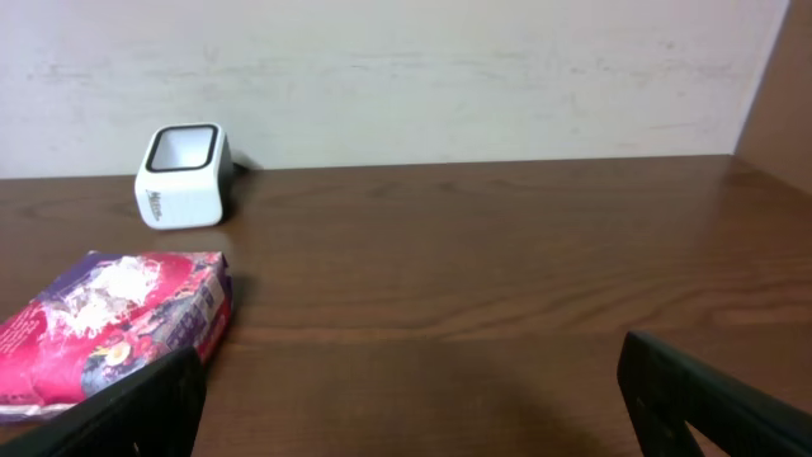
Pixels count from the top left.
Prompt: How far must the arm move sideways so the gripper is aligned with the wrapper? I need it in centimetres. Leave out the unit. Use signs: + is left.
Response: +18.1

Prompt: How far does the arm still need to advance before the fingertips are even with the wrapper? I need it in centimetres. Leave out the unit.
Response: 15.4

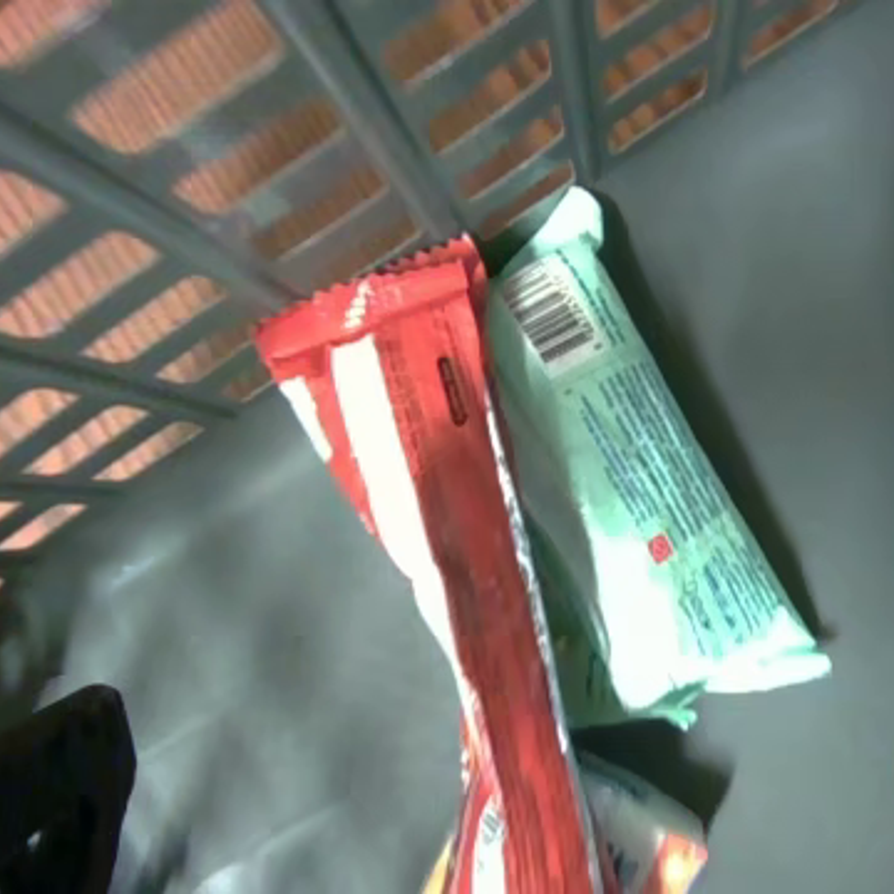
Prompt: How far must the arm move sideways so the gripper is aligned with the packet at [654, 562]? I need it in centimetres. Leave out the unit. Count left as positive.
Response: -3.1

Prompt: How far does the arm still need to advance before the fingertips are even with the packet at [654, 562]? I need it in centimetres. Leave out the unit.
Response: 7.7

